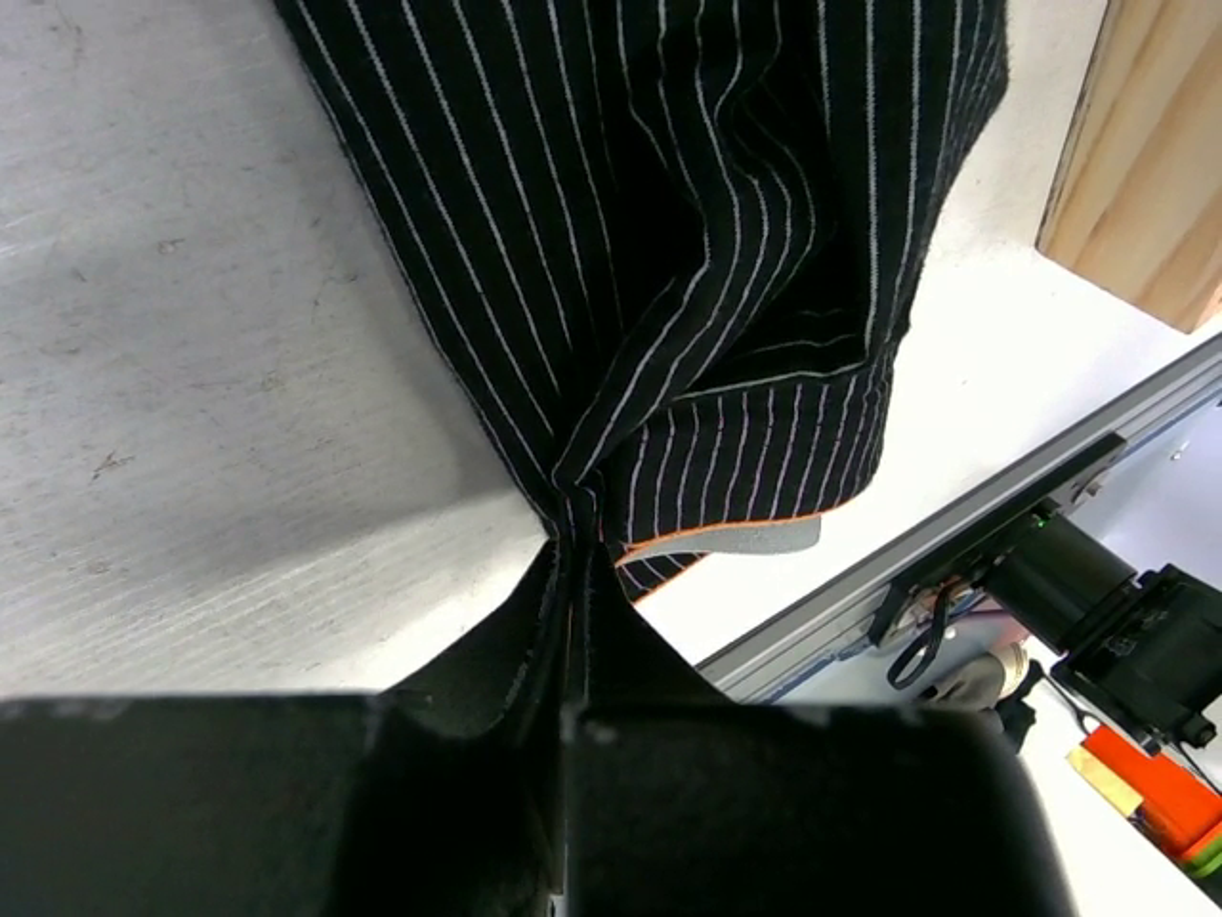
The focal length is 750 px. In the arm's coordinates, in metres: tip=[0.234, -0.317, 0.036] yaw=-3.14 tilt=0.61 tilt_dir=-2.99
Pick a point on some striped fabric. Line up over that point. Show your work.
Striped fabric: at (655, 211)
Spot straight below the gripper: (528, 487)
Gap right in the image ~ 0.020 m
Gap up in the image ~ 0.064 m
Image right, in the arm's axes = (cos(yaw), sin(yaw)) = (cos(-3.14), sin(-3.14)) = (-1.000, -0.002)
Image up, in the arm's axes = (-sin(yaw), cos(yaw)) = (0.002, -1.000)
Move = gap right * image right + gap up * image up = 0.020 * (-1.000, -0.002) + 0.064 * (0.002, -1.000) = (-0.020, -0.064) m
Target = tip + move = (0.234, -0.317) + (-0.020, -0.064) = (0.214, -0.381) m
Length of the move = sqrt((-0.020)**2 + (-0.064)**2) = 0.067 m
Lined up before the move (within 0.02 m)? 0.067 >= 0.02, so no
